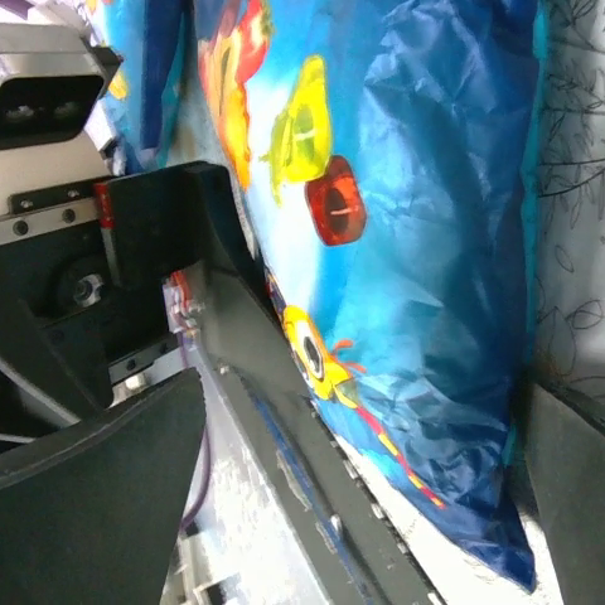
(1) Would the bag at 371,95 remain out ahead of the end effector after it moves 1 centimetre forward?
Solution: Yes
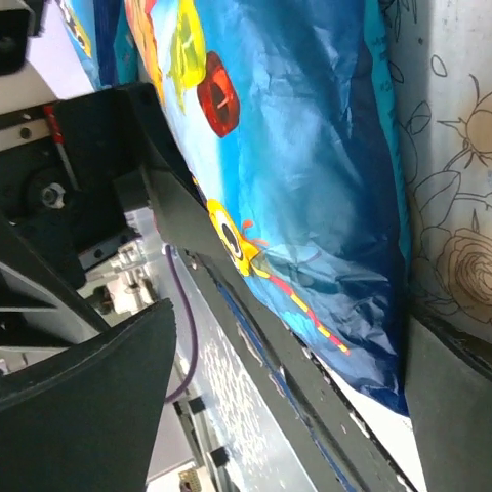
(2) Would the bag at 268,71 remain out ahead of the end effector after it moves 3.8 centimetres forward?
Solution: No
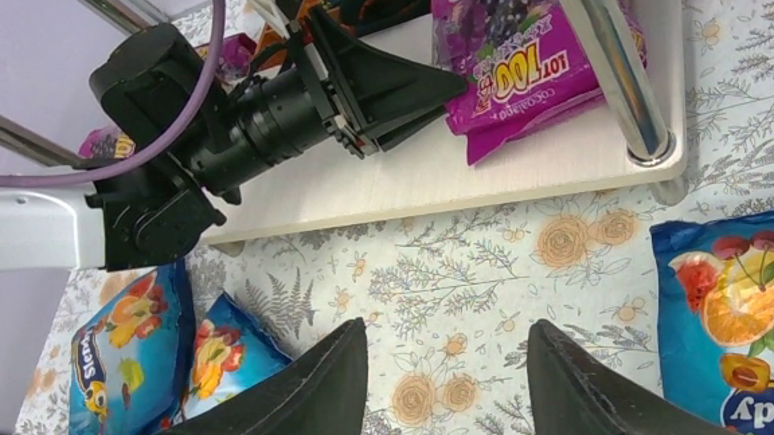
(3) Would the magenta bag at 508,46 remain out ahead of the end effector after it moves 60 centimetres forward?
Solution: No
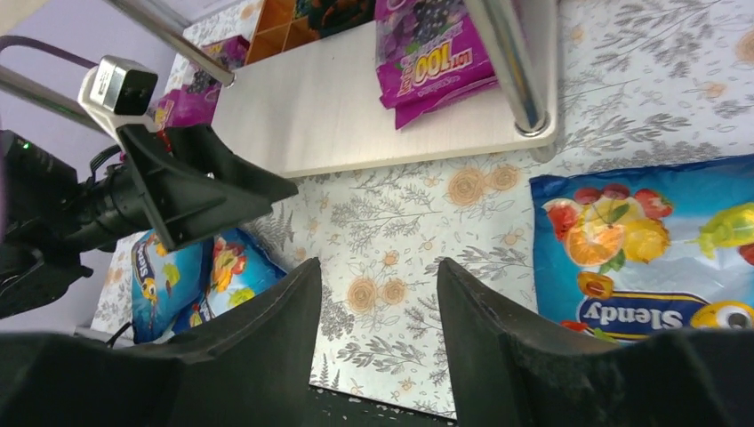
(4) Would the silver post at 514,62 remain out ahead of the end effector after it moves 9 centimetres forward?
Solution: Yes
